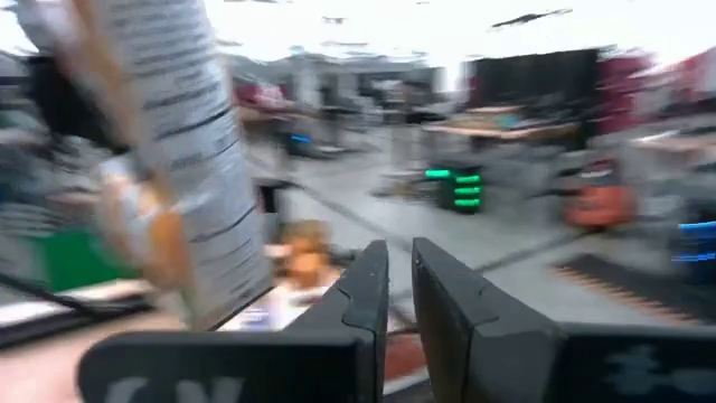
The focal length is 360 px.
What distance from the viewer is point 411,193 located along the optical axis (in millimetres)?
4868

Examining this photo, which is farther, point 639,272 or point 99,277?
point 639,272

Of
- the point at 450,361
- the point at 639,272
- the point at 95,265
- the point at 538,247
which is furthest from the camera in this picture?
the point at 538,247

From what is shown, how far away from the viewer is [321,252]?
2.385 feet

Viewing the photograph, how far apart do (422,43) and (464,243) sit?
3273mm

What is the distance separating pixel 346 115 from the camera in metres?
5.635

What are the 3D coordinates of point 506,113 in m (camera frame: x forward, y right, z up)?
(3.776, 1.563, 0.925)

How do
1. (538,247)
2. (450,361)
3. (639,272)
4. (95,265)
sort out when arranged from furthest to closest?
(538,247), (639,272), (95,265), (450,361)

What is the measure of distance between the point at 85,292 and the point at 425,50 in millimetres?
5214

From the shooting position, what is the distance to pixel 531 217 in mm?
3761

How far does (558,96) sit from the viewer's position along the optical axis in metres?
3.663

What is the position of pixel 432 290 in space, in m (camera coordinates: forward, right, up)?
(0.082, 0.017, -0.020)

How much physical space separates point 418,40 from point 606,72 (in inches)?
103.21

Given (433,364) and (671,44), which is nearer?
(433,364)

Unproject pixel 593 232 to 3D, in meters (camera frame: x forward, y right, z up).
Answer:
(3.275, 2.149, -0.266)

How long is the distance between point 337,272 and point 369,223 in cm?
307.7

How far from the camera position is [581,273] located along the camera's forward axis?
2600mm

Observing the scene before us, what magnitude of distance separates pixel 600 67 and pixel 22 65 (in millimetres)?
4081

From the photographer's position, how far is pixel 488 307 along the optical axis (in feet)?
0.214

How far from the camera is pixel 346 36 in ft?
17.007

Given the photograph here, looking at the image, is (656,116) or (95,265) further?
(656,116)

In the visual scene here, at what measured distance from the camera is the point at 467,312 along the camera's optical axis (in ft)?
0.211

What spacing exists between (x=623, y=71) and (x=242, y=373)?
407.9 cm
